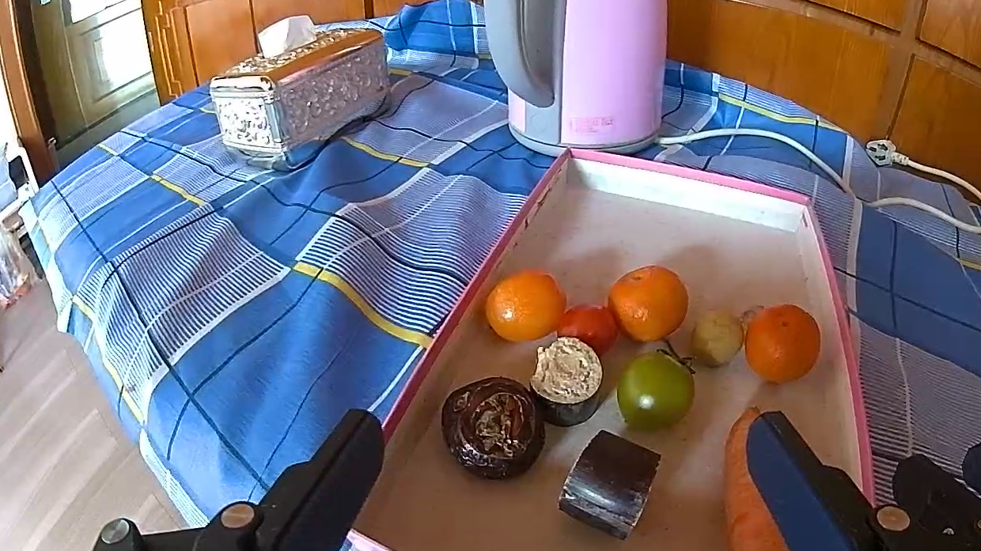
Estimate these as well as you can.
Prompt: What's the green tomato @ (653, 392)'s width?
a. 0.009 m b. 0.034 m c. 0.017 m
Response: b.

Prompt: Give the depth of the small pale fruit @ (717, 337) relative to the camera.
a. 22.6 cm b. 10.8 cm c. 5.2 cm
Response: a.

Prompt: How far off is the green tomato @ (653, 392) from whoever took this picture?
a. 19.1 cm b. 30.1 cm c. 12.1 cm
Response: a.

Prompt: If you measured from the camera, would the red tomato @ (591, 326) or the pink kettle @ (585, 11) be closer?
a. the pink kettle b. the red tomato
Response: b.

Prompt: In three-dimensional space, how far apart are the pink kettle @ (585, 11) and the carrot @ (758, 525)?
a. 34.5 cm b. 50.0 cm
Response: a.

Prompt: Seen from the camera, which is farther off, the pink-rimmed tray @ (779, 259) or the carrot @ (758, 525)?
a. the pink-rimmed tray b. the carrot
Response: a.

